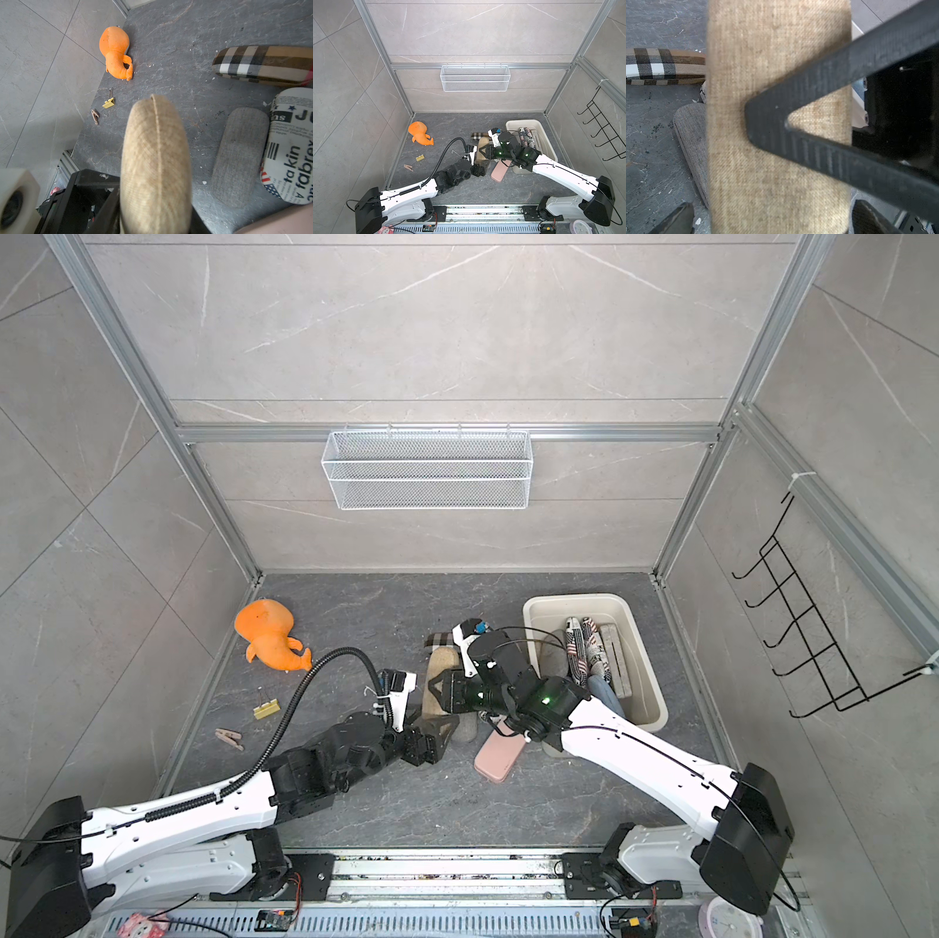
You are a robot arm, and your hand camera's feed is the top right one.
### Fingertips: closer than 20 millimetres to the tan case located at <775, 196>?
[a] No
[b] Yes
a

